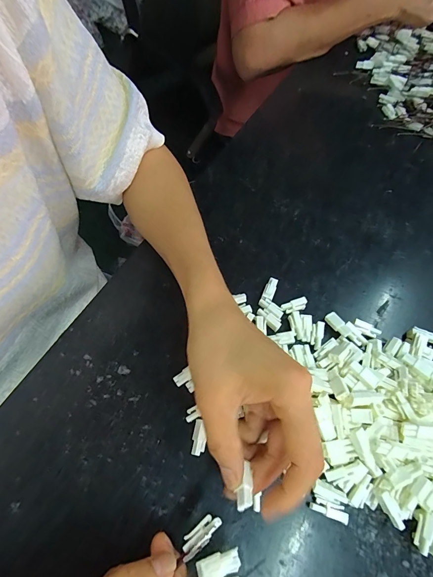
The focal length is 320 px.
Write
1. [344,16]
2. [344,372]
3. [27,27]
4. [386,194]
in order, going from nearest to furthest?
[27,27] < [344,372] < [386,194] < [344,16]

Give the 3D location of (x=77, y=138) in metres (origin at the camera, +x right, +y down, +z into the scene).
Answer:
(-0.103, -0.111, 0.234)

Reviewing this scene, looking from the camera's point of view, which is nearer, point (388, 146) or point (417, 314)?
point (417, 314)

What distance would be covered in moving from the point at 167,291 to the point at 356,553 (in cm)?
24.9

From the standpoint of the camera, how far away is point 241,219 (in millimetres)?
355

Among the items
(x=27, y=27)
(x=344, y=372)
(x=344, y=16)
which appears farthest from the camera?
(x=344, y=16)

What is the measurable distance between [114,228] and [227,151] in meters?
0.846

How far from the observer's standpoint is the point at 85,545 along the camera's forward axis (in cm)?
21.8

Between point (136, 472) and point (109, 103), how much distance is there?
0.290m

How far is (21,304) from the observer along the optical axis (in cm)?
25.4

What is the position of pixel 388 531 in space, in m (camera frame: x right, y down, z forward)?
(0.124, 0.176, 0.230)

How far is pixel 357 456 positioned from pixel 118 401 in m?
0.193

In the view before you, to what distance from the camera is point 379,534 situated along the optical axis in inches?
8.99

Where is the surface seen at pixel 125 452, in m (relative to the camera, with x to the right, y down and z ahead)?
(-0.070, 0.126, 0.245)

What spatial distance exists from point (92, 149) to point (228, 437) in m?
0.235

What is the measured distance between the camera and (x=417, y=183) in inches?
15.68

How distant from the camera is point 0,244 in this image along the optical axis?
215mm

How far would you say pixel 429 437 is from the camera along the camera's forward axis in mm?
237

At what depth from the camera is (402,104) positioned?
46.0cm

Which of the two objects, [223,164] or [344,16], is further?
[344,16]

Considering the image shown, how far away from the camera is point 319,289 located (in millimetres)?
320

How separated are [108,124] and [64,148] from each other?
48 mm

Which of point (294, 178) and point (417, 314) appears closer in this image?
point (417, 314)
